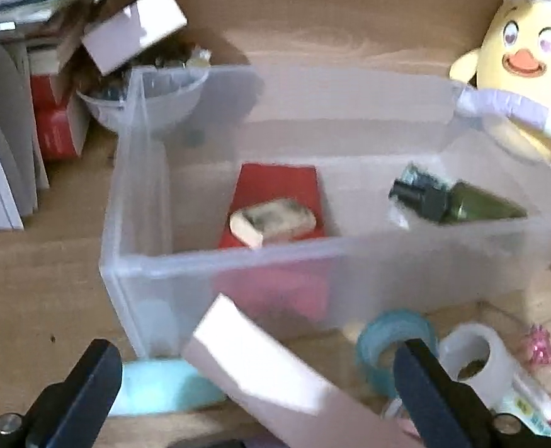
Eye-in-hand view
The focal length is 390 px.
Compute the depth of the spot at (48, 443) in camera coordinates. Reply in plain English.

The spot at (48, 443) has a depth from the camera of 5.8 centimetres.

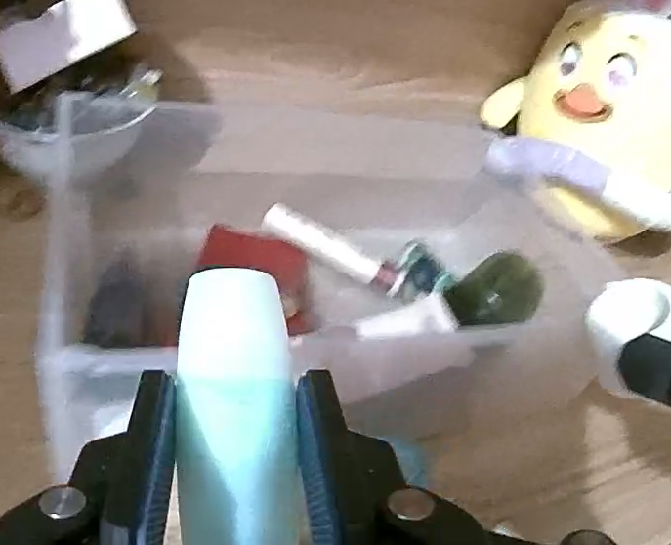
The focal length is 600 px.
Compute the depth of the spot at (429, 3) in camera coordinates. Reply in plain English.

The spot at (429, 3) has a depth from the camera of 41.2 centimetres.

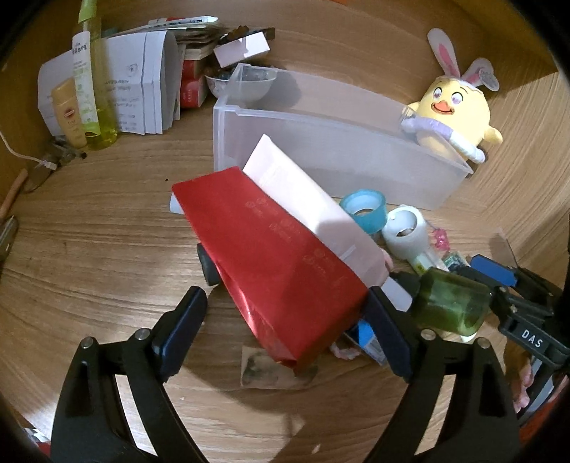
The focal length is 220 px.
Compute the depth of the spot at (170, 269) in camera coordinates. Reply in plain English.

The spot at (170, 269) has a depth from the camera of 13.0 centimetres.

